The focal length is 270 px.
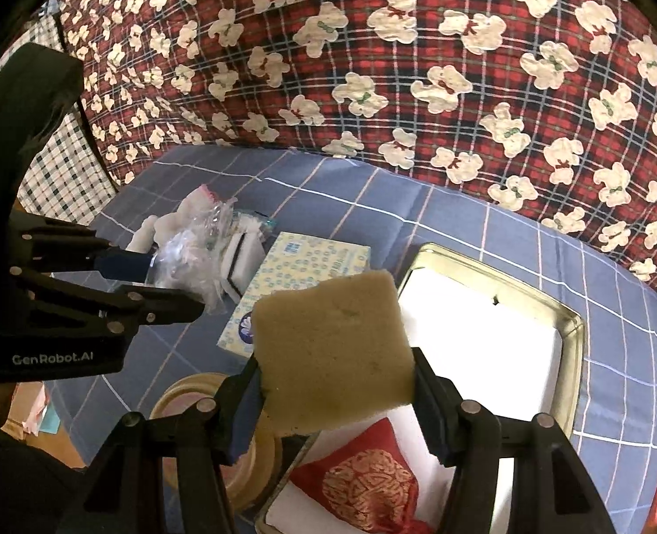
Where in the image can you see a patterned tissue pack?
(298, 283)

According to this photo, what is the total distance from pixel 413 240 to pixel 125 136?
3.034 feet

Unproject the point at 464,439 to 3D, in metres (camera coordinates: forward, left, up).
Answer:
(0.059, -0.039, -0.049)

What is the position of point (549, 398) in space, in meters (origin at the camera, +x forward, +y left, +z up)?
(0.173, -0.214, -0.124)

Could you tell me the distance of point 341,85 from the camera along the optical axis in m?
0.312

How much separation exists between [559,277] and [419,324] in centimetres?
22.9

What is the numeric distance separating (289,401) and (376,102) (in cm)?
36.1

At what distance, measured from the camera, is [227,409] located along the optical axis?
7.2 centimetres

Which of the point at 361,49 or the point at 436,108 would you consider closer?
the point at 361,49

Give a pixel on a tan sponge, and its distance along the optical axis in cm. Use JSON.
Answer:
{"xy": [334, 353], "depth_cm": 9.9}

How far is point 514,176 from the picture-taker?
1.005ft

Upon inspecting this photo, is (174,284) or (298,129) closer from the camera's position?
(174,284)

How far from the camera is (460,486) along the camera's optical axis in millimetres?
41

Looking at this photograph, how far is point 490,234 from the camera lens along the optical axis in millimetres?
315

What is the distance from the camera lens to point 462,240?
31.1 cm

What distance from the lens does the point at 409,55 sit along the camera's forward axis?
0.784ft

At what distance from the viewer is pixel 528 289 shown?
0.691 ft

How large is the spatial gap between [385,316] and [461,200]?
0.327 m

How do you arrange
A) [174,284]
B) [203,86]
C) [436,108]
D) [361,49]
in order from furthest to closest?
[203,86], [436,108], [361,49], [174,284]

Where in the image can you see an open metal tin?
(572, 331)

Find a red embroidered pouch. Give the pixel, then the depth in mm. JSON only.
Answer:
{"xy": [369, 486], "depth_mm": 128}
